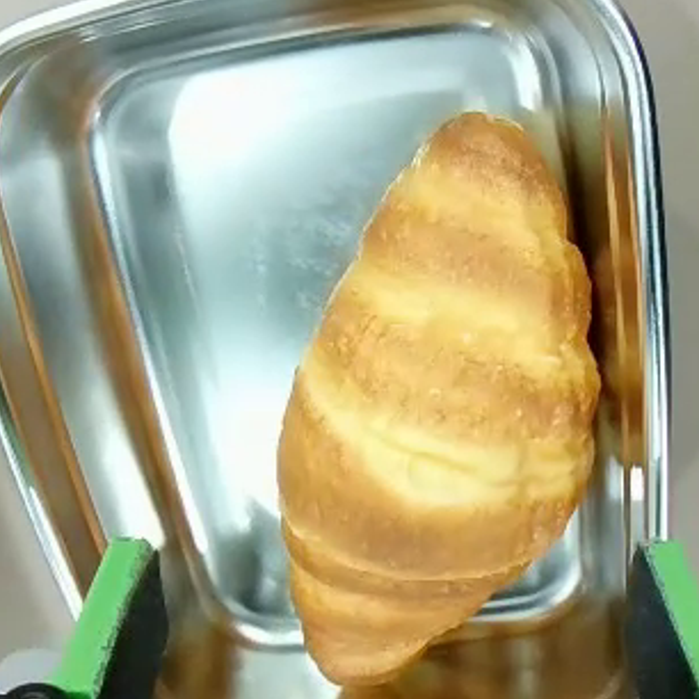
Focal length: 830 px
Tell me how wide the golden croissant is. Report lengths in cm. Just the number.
6.3
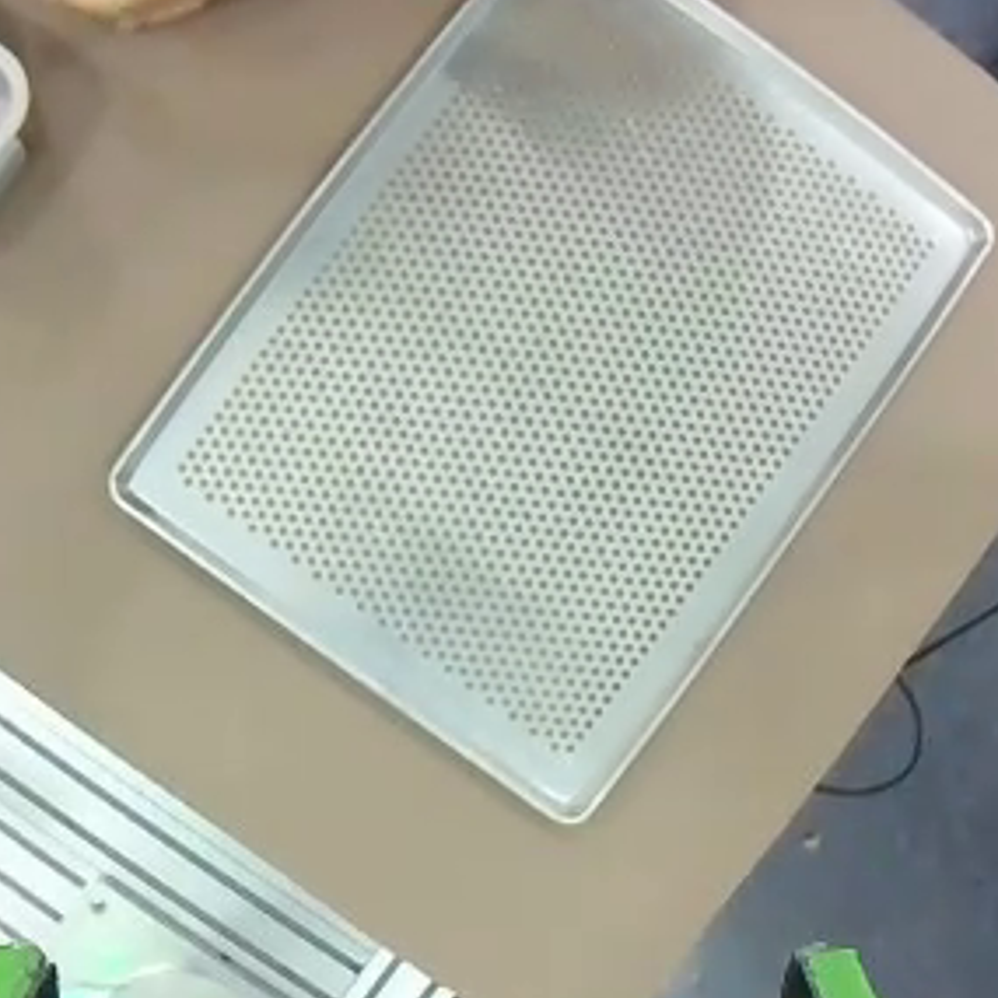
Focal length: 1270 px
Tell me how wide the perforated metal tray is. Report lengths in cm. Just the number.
30.9
